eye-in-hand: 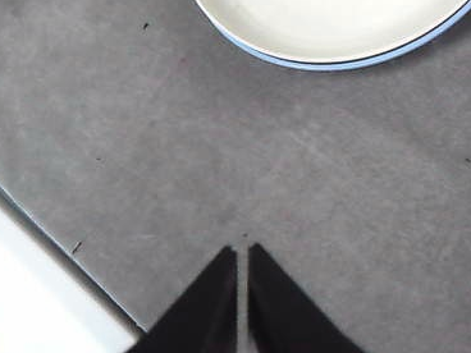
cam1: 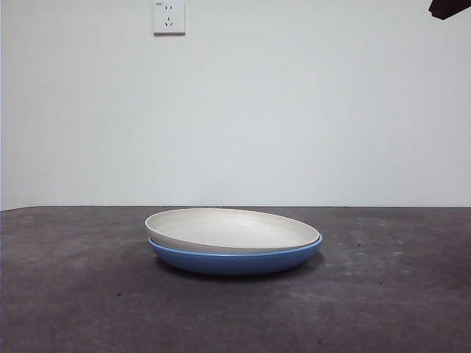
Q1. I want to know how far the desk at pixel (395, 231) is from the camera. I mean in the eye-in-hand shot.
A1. 31.4 cm.

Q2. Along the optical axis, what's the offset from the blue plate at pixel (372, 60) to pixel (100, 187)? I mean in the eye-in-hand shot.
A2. 6.3 cm more distance.

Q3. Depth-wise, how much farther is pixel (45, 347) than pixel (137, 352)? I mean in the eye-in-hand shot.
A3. By about 28.1 cm.

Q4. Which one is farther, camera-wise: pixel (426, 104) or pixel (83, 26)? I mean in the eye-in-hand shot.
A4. Pixel (83, 26).

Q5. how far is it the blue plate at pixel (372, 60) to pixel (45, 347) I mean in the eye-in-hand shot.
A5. Looks like 26.0 cm.

